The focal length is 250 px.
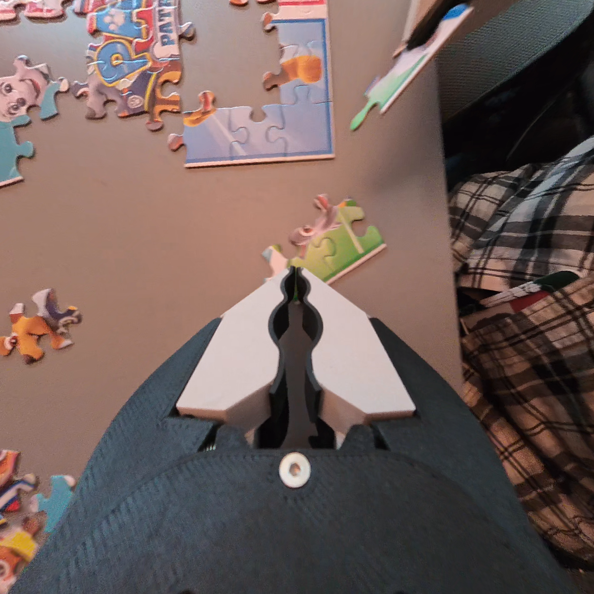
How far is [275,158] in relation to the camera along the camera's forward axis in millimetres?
161

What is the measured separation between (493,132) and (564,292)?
32.2 cm

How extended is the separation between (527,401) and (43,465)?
0.358 metres

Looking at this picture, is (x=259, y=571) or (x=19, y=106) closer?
(x=259, y=571)

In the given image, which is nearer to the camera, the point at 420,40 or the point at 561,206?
the point at 420,40

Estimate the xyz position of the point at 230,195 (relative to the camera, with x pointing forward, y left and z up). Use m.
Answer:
(0.161, 0.043, 0.065)

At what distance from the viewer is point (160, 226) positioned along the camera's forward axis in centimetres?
16.2

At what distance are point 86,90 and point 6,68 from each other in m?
0.062

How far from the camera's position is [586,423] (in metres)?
0.180

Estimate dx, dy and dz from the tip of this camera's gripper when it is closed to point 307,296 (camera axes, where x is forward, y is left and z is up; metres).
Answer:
(-0.045, -0.004, -0.015)

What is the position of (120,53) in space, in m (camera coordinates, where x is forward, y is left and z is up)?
(0.171, 0.121, 0.167)

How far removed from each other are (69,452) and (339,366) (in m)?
0.187

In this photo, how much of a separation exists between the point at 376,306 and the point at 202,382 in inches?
4.42

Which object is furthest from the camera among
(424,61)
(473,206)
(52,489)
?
(473,206)

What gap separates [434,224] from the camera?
0.506ft

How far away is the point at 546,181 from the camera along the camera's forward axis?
22.3cm

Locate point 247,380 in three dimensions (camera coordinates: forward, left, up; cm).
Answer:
(7.1, 1.4, -2.4)

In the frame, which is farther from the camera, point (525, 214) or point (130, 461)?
point (525, 214)

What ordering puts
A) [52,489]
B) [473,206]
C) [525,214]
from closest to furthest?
[52,489], [525,214], [473,206]

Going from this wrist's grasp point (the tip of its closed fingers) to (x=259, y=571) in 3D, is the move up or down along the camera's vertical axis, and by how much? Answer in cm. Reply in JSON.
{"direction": "down", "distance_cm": 5.7}

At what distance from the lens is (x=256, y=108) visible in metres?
0.166

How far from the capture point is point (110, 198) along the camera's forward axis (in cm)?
16.4

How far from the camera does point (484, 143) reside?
376 mm

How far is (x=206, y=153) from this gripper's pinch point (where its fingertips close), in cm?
9.9

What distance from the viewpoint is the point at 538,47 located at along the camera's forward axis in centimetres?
25.1

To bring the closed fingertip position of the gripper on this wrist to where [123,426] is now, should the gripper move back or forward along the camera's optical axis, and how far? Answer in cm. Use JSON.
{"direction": "back", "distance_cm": 9.1}

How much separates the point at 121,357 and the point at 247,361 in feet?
0.409
